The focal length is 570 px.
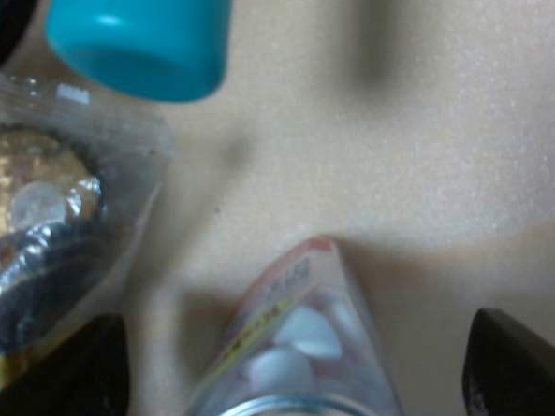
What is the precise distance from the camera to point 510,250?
4.61 inches

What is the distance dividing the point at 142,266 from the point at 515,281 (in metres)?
0.08

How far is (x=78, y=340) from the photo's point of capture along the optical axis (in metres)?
0.11

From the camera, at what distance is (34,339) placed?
0.10 m

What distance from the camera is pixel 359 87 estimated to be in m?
0.12

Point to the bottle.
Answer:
(291,361)

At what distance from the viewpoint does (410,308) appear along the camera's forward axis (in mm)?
119

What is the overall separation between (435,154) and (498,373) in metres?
0.04

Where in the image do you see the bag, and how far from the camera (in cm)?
[38, 221], 9.5 cm

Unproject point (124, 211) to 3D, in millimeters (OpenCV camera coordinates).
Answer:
(-28, 1, 105)

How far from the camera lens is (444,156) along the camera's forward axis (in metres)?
0.12

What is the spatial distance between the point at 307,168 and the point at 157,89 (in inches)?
2.38

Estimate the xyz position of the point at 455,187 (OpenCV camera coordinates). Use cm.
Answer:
(3.6, -0.4, 11.6)

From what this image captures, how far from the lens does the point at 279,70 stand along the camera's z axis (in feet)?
0.38

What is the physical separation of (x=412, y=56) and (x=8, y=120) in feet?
0.25

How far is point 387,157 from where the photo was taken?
11.6 cm
